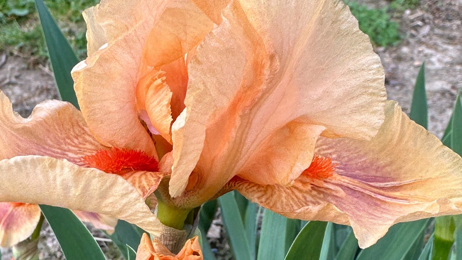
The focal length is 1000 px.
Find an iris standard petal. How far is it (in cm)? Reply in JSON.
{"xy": [274, 89], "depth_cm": 23.2}
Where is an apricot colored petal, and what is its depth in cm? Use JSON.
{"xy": [377, 180], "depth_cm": 25.6}
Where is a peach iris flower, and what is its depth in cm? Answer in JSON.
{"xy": [216, 104], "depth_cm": 22.1}
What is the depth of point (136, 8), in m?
0.234
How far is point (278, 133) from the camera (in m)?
0.245
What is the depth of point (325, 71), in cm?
23.5
